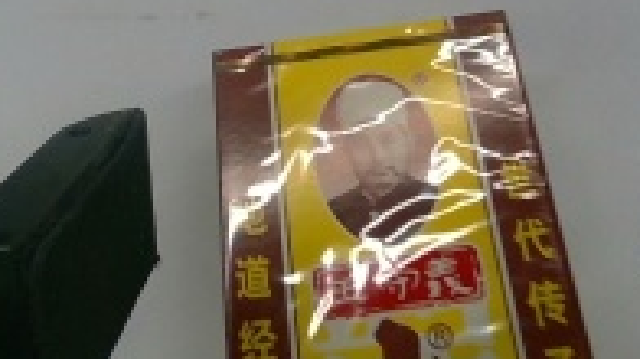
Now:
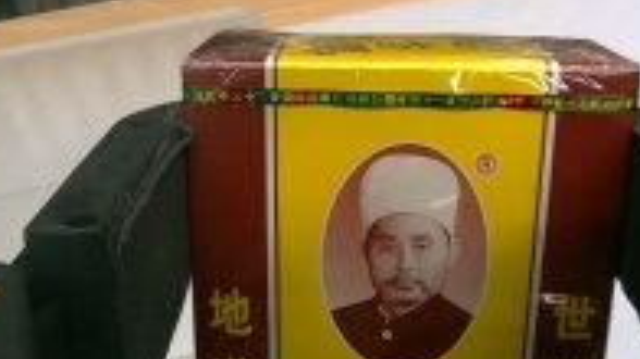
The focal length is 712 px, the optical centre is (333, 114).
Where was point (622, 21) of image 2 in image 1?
out of view
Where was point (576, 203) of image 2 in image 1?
moved
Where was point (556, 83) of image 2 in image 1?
moved
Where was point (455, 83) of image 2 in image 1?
moved
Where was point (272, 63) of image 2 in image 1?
moved
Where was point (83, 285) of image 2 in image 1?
on the gripper
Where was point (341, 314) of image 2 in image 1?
moved
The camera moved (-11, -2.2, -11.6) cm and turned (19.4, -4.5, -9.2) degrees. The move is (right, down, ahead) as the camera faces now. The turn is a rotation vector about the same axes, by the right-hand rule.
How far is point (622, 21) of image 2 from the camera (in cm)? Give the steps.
Same point in image 1: out of view, so can't triangulate
Depth by eye ≈ 39.4 cm
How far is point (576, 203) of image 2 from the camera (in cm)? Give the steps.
Same point in image 1: it moved, so can't triangulate
Depth by eye ≈ 8.9 cm
